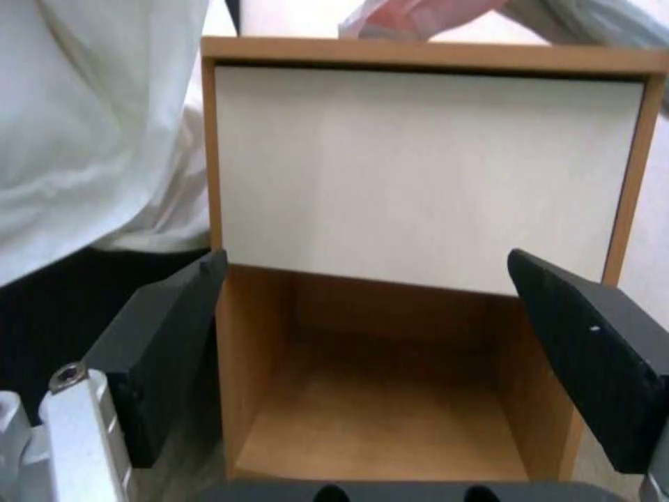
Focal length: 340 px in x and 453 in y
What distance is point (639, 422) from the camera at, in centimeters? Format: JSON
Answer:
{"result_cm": 7.4}
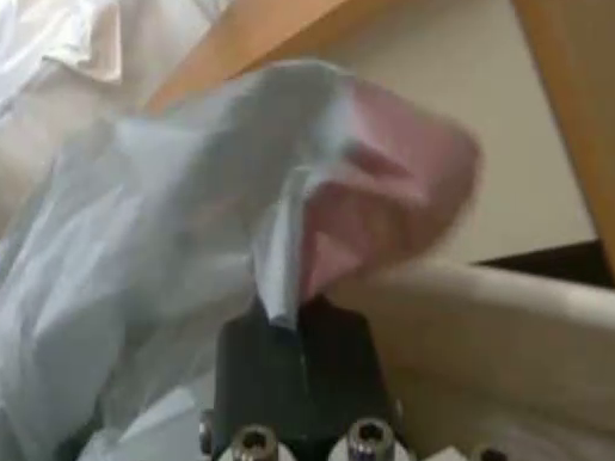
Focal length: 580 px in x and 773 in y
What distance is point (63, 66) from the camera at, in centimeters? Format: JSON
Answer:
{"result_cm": 60.3}
